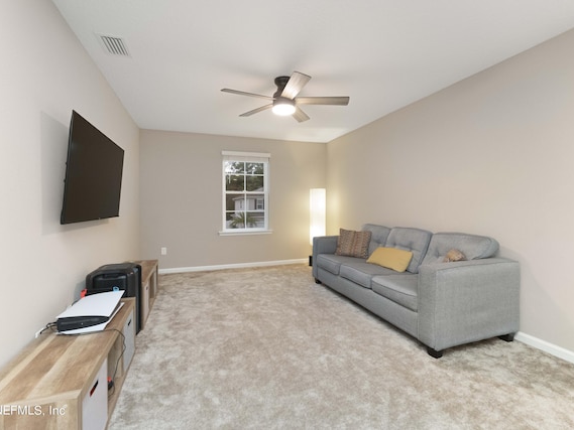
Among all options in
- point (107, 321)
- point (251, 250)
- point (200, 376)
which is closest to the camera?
point (107, 321)

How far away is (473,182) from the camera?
9.32 ft

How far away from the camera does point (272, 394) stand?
5.60 feet

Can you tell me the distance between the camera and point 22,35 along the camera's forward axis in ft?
4.49

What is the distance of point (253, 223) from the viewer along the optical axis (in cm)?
530

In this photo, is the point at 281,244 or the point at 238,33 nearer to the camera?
the point at 238,33

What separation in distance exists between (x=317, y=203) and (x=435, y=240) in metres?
2.48

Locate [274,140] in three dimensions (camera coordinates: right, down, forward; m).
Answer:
(-0.25, -1.45, 5.25)

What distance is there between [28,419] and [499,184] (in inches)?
138

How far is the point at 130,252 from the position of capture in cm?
381

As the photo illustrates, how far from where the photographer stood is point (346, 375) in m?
1.91

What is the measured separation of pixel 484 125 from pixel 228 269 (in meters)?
4.16

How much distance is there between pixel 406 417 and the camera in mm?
1537

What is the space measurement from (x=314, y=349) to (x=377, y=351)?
1.68ft

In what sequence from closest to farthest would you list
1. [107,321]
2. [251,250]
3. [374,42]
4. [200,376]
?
[107,321] → [200,376] → [374,42] → [251,250]

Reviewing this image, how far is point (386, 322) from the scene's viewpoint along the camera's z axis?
281cm

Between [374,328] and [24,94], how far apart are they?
10.2ft

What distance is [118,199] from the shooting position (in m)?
2.76

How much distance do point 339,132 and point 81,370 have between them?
4.69 m

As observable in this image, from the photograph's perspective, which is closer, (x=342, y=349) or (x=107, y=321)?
(x=107, y=321)

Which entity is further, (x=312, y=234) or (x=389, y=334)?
(x=312, y=234)

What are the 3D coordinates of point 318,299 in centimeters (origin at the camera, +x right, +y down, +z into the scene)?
(38, 107, 343)

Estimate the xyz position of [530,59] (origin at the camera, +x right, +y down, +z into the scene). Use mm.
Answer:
(2050, -1315, 2383)
